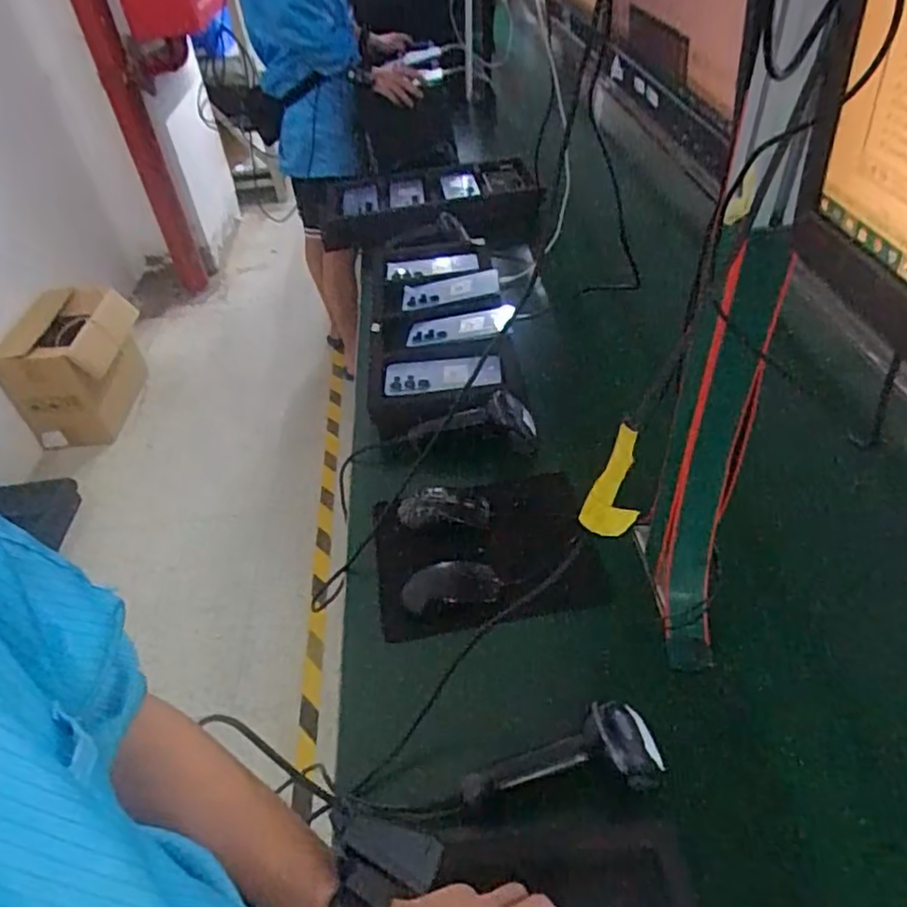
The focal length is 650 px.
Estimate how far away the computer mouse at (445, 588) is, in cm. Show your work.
Opposite edges: (400, 595), (499, 578)
True span ≈ 11.1 cm
Span in the image = sqrt((499 - 400)^2 + (595 - 578)^2) = 100 px
Depth = focal length * true span / span in the image = 650 * 11.1 / 100 = 72.2 cm
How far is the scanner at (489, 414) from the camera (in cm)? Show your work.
Opposite edges: (408, 432), (537, 432)
True span ≈ 17.7 cm
Span in the image = 537 - 408 = 129 px
Depth = focal length * true span / span in the image = 650 * 17.7 / 129 = 89.2 cm
